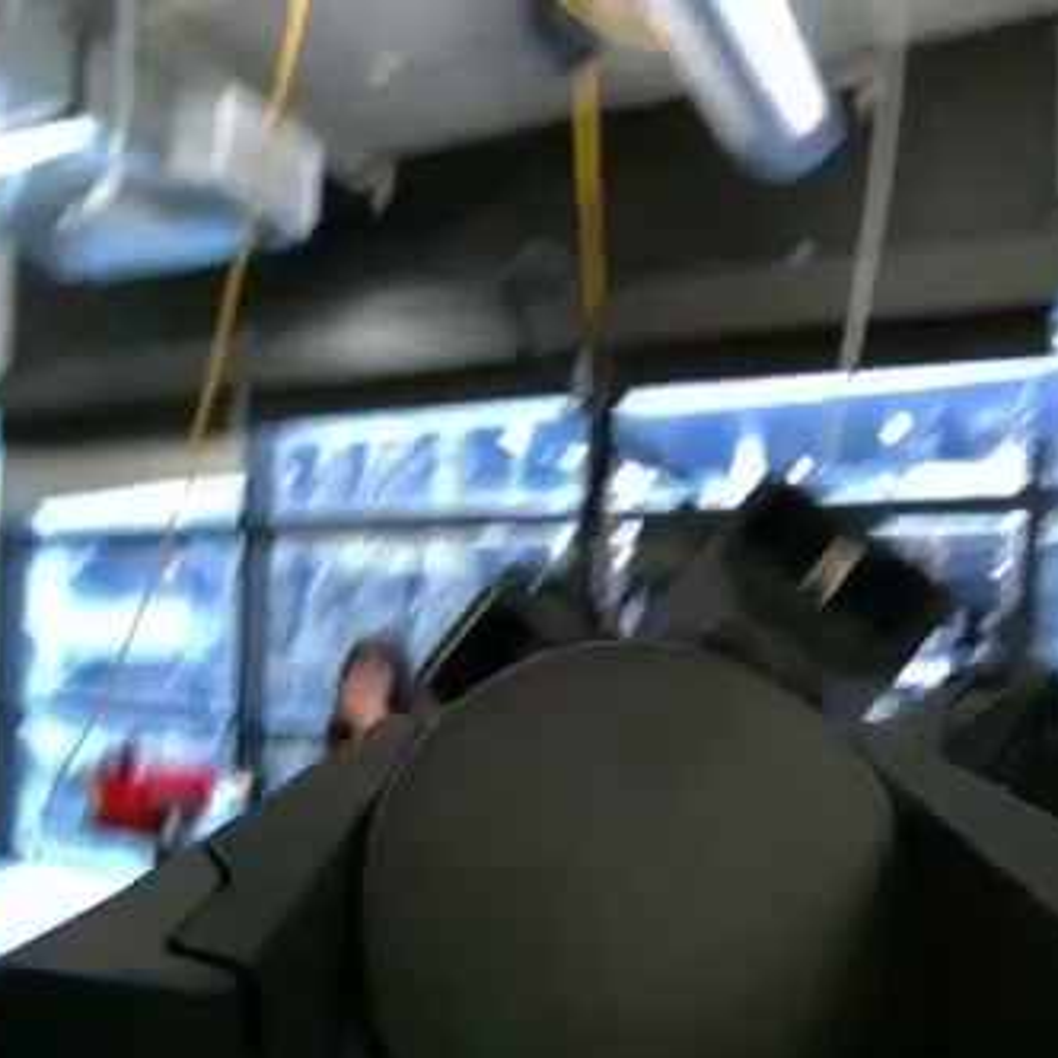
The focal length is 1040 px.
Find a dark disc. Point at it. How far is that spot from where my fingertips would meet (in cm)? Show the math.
Where the fingertips would meet: pixel (621, 764), depth ≈ 11.0 cm
Dark disc: pixel (632, 938), depth ≈ 7.9 cm
Forward = object depth - fingertip depth = 7.9 - 11.0 = -3.1 cm
Right of the fingertips ≈ -0.2 cm
Down from the fingertips ≈ 0.8 cm
Straight-line distance = √(forward² + right² + down²) = √((-3.1)² + (-0.2)² + 0.8²) = 3.2 cm
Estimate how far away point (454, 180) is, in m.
3.67
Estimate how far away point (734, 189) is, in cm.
328.3
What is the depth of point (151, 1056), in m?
0.05
